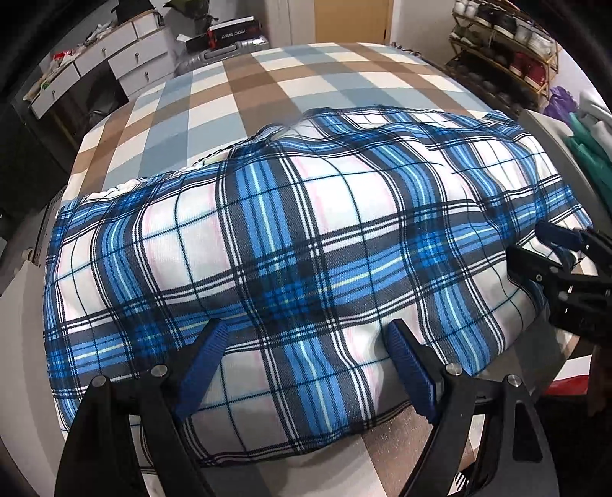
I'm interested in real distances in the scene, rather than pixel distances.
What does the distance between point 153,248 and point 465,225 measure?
173 millimetres

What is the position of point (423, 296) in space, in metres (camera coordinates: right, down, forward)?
(0.061, 0.018, 0.110)

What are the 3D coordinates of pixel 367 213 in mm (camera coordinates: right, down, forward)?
(29, -22, 108)

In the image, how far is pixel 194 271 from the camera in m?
0.096

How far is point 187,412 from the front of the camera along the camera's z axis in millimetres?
60

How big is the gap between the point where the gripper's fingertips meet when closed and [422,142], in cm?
15.1

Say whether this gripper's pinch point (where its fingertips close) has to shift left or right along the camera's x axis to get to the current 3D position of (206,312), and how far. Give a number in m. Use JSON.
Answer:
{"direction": "left", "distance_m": 0.046}

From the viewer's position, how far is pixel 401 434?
96 mm

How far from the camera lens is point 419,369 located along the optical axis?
0.073m

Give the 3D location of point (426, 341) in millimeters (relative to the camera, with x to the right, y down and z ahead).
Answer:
(60, 40, 102)

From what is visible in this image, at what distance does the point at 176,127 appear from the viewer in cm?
21.5

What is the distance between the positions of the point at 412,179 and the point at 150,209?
0.140 m

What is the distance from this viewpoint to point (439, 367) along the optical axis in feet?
0.231

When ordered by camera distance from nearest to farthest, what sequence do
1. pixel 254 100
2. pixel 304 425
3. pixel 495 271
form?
pixel 304 425 < pixel 495 271 < pixel 254 100

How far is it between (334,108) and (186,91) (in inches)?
9.74

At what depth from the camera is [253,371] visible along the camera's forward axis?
0.096 m

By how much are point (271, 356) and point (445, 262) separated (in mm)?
104

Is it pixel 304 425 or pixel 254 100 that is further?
pixel 254 100

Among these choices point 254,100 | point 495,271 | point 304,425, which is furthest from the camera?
point 254,100

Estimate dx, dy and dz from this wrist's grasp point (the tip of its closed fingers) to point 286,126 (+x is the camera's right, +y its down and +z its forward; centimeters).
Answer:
(-1.8, -15.7, 6.0)

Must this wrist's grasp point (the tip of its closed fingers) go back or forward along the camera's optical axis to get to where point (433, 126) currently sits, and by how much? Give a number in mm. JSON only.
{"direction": "forward", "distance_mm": 26}

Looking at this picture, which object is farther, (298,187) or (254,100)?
(254,100)

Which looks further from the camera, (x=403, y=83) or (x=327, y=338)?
(x=403, y=83)

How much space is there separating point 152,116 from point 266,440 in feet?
1.285

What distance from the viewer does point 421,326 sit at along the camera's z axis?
10.5 cm

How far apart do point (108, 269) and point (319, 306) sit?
109mm

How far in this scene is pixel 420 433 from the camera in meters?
0.095
